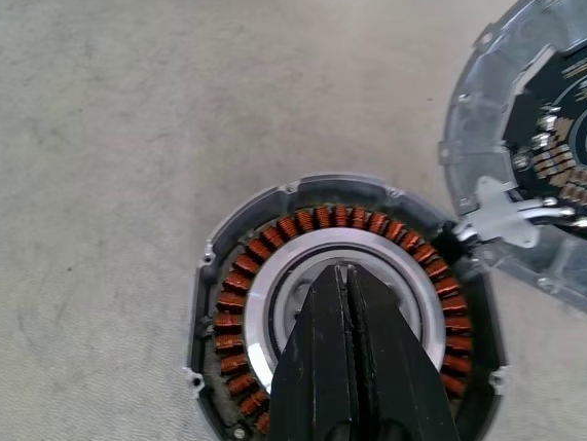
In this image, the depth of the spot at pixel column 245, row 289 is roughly twelve centimetres.
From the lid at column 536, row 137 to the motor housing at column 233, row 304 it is ten centimetres.
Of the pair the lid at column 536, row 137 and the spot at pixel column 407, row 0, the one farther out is the spot at pixel column 407, row 0.
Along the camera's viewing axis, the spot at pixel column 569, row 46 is ten centimetres out.
